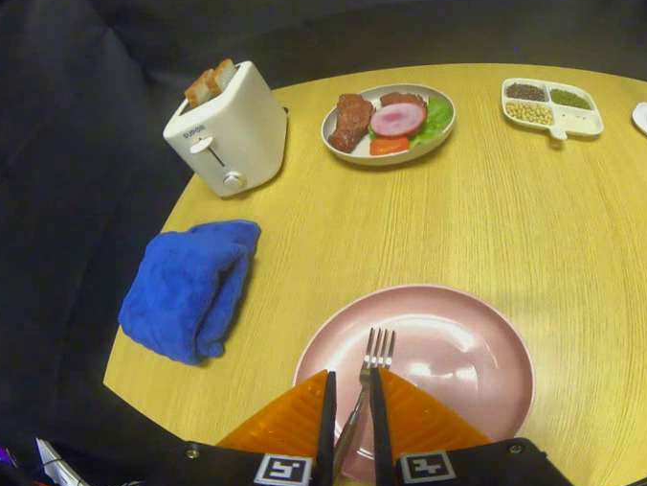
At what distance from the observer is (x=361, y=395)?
0.229 m

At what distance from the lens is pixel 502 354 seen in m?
0.206

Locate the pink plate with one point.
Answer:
[469,354]

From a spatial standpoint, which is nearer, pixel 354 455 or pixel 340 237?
pixel 354 455

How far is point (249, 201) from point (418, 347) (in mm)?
324

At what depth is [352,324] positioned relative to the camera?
266 mm

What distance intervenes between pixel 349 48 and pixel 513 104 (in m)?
0.361

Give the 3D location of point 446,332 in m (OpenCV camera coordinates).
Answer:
(0.104, 0.088, 0.240)

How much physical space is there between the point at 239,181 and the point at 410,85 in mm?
327

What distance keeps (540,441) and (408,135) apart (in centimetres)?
42.3

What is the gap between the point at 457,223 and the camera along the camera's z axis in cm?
30.7

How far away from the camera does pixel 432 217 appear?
322 mm

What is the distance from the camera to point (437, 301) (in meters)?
0.248

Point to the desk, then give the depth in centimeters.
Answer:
(557,210), 26.6 centimeters

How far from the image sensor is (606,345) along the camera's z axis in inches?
6.67

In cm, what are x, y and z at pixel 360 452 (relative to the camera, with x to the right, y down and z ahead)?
(2.4, 19.7, 19.4)

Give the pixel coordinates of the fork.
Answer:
(368,378)

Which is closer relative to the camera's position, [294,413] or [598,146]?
[294,413]

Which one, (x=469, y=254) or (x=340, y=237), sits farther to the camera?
(x=340, y=237)

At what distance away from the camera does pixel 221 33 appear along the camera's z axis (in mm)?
483
